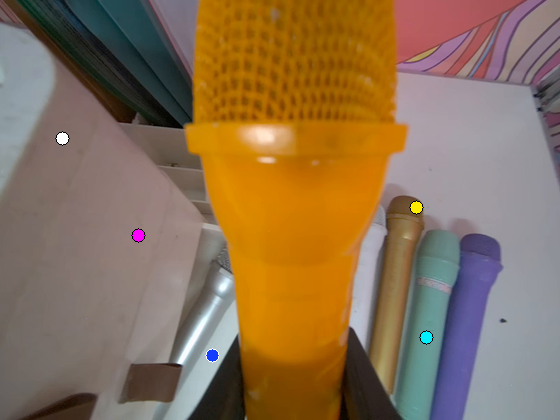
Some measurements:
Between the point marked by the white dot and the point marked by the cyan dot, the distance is 336mm.
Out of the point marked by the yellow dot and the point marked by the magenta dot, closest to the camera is the point marked by the magenta dot.
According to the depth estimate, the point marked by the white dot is 88mm from the camera.
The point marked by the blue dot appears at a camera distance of 282mm.
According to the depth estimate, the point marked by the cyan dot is 257mm from the camera.
